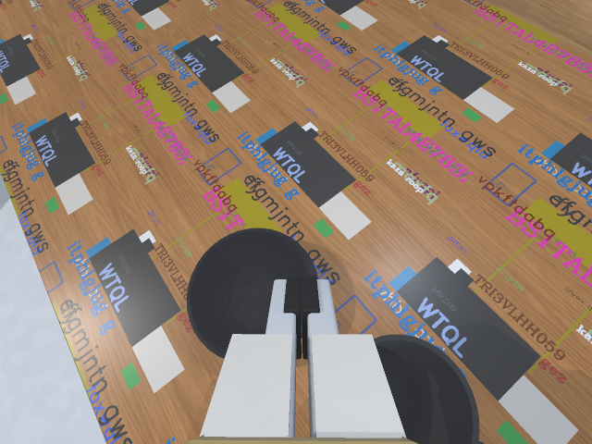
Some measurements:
The z-distance from the camera to the spot at [464, 140] is 0.342 meters.
The photo places the bowl seen at [241, 284] at a depth of 0.293 meters.
Along the camera's viewing axis, the mug seen at [428, 391] is 0.219 meters out.
Comparing how far the spot at [52, 318] and the spot at [462, 214] are from the camera, the farther is the spot at [52, 318].
From the viewpoint of this photo, the spot at [396, 163] is 0.337 meters away.
